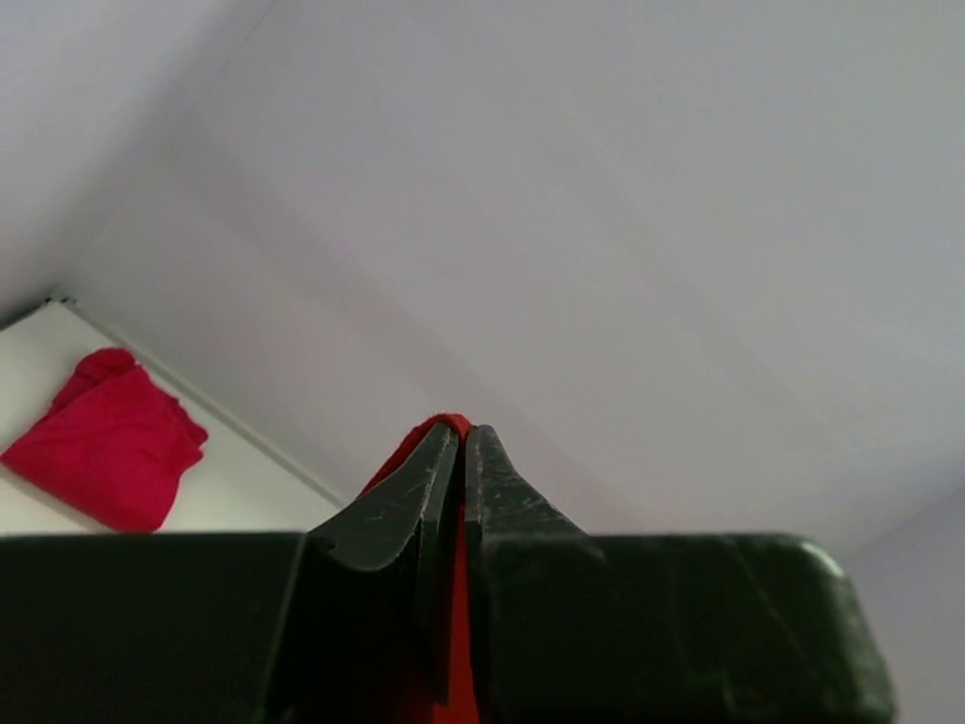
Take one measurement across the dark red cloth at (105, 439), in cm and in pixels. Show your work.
Physical size ~ 15.9 cm
Edge pixels: (56, 398), (173, 497)
Size in pixels = sqrt((173 - 56)**2 + (497 - 398)**2) = 153 px
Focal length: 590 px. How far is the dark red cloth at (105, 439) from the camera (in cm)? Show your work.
Depth = focal length * physical size / size in pixels = 590 * 15.9 / 153 = 61.3 cm
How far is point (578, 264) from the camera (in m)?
0.76
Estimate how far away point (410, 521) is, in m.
0.08
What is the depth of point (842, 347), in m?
0.82
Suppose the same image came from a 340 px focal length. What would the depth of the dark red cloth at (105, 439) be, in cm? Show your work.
Depth = focal length * physical size / size in pixels = 340 * 15.9 / 153 = 35.3 cm
